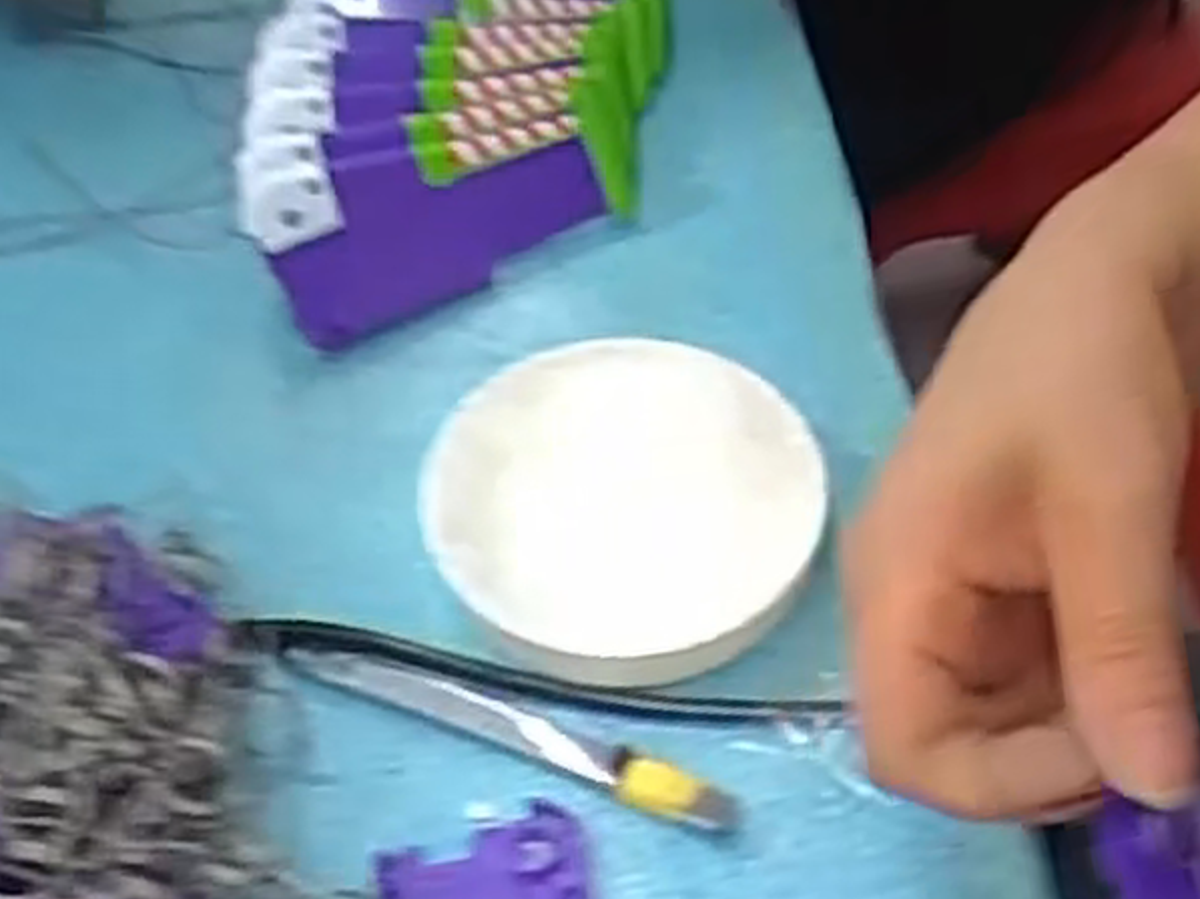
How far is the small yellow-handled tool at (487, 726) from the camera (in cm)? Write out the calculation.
Edges: (288, 649), (740, 819)
True size parallel to the image plane ≈ 12.8 cm
Size in the image = √((740 − 288)² + (819 − 649)²) = 483 px
Focal length ≈ 1540 px
Depth = focal length × true size / size in the image = 1540 × 12.8 / 483 = 40.8 cm
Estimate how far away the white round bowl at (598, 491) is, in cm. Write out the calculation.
Edges: (416, 506), (829, 506)
True size parallel to the image plane ≈ 11.7 cm
Size in the image = 829 − 416 = 413 px
Depth = focal length × true size / size in the image = 1540 × 11.7 / 413 = 43.6 cm
